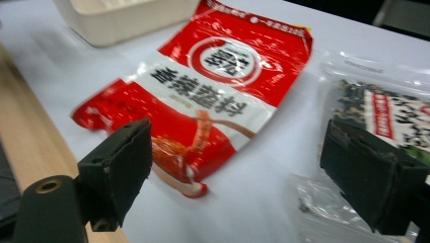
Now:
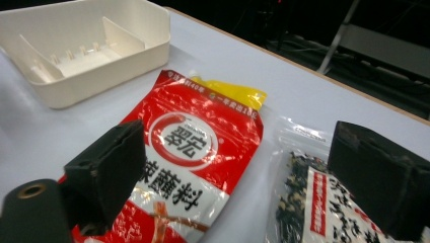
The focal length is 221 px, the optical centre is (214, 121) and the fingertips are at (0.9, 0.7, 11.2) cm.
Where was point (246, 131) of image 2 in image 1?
[294, 51]
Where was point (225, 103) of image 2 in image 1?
[269, 25]
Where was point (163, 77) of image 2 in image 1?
[202, 6]
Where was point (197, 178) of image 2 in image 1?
[240, 93]
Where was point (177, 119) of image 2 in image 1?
[217, 44]
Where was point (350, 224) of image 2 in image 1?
[424, 132]
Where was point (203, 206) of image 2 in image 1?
[248, 114]
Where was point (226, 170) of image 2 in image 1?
[272, 86]
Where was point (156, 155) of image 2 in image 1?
[196, 74]
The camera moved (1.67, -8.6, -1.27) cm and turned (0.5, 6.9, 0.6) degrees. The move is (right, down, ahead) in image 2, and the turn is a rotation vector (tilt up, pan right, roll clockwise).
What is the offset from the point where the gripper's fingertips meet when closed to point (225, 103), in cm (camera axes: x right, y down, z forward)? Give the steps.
In image 1: (269, 25)
Lens distortion: small
Corrected for the turn = (269, 25) rotated by (-0.5, -6.9, -0.6) degrees = (240, 29)
Disparity in y = 29 - 103 = -74 px
Pixels from centre = 29 - 121 = -92 px
Depth = (focal length * move down - pixels from centre * move ahead) / disparity = (221 * (-8.6) - (-92) * (-1.27)) / (-74) = (-1900.6 - 116.84) / (-74) = -2017.44 / (-74) = 27.3 cm
Right of the camera = (x - centre x) * depth / focal length = (225 - 214) * 27.3 / 221 = 1.4 cm
Down from the camera = (y - centre y) * depth / focal length = (103 - 121) * 27.3 / 221 = -2.2 cm
From the fingertips = (right, down, depth) - fingertips = (1.4, -2.2, 27.3) - (0.9, 0.7, 11.2) = (0.5, -2.9, 16.1) cm
Between the fingers? no
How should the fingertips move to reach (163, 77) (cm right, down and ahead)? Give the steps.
In image 1: (202, 6)
Lens distortion: small
Corrected for the turn = (202, 6) rotated by (-0.5, -6.9, -0.6) degrees = (174, 7)
Disparity in y = 7 - 77 = -70 px
Pixels from centre = 7 - 121 = -114 px
Depth = (focal length * move down - pixels from centre * move ahead) / disparity = (221 * (-8.6) - (-114) * (-1.27)) / (-70) = (-1900.6 - 144.78) / (-70) = -2045.38 / (-70) = 29.2 cm
Right of the camera = (x - centre x) * depth / focal length = (163 - 214) * 29.2 / 221 = -6.7 cm
Down from the camera = (y - centre y) * depth / focal length = (77 - 121) * 29.2 / 221 = -5.8 cm
From the fingertips = (right, down, depth) - fingertips = (-6.7, -5.8, 29.2) - (0.9, 0.7, 11.2) = (-7.6, -6.5, 18.0) cm
Between the fingers? no
